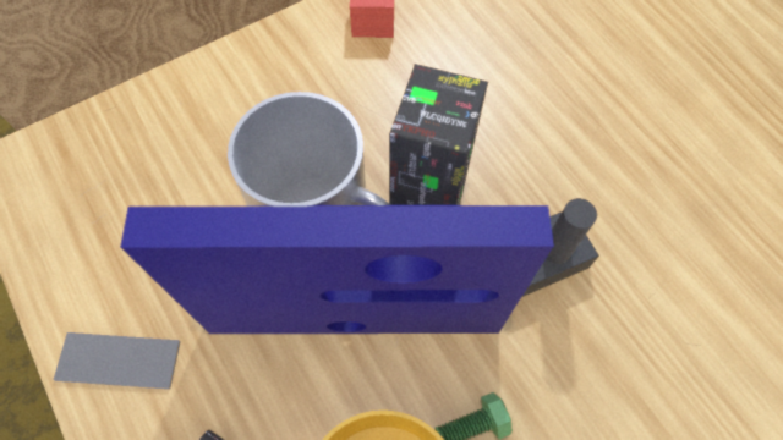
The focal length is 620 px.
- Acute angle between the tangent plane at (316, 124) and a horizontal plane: 90 deg
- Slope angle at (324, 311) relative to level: 90 deg
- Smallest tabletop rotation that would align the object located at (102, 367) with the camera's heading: 86 deg
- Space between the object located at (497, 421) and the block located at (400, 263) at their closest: 1.7 inches
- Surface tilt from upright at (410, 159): 0 deg
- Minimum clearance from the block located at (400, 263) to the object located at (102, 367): 0.8 inches
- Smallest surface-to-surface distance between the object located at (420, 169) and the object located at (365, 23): 5.9 inches
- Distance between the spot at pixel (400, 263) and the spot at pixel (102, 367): 9.2 inches
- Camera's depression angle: 65 deg
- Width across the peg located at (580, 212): 0.8 inches
